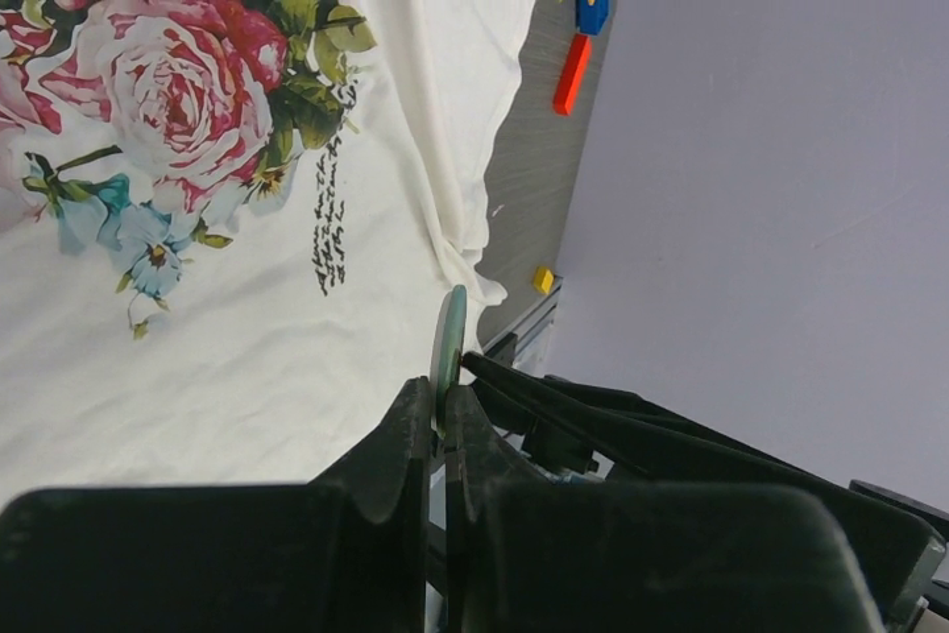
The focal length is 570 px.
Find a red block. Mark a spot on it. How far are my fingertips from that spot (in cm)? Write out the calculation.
Where the fingertips would meet: at (432, 388), depth ≈ 14.9 cm
Red block: at (581, 42), depth ≈ 57.8 cm
Forward = object depth - fingertip depth = 57.8 - 14.9 = 42.9 cm
Right of the fingertips ≈ 14.4 cm
Down from the fingertips ≈ -29.9 cm
Distance = √(forward² + right² + down²) = √(42.9² + 14.4² + (-29.9)²) = 54.2 cm
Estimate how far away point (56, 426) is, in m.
0.20
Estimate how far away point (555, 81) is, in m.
0.57
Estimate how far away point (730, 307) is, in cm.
76.6
